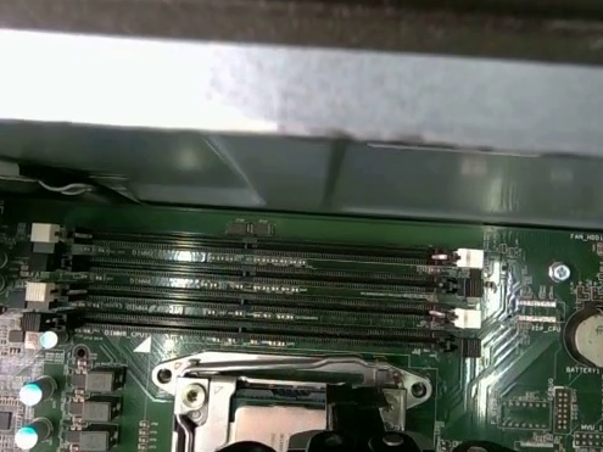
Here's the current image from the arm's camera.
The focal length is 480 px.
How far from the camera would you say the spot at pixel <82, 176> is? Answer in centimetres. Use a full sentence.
The distance between the lens and the spot at pixel <82, 176> is 16.2 cm.
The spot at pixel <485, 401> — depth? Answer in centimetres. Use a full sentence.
The distance between the lens and the spot at pixel <485, 401> is 17.7 cm.
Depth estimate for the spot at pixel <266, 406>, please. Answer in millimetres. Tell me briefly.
The spot at pixel <266, 406> sits 172 mm from the camera.
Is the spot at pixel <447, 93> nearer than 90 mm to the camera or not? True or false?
true
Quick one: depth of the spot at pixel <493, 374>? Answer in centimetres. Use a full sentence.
Looking through the camera, the spot at pixel <493, 374> is about 17.7 cm away.
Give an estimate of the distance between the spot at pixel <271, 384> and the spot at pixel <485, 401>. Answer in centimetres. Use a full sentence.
Measured in 3D, the distance from the spot at pixel <271, 384> to the spot at pixel <485, 401> is 8.0 cm.
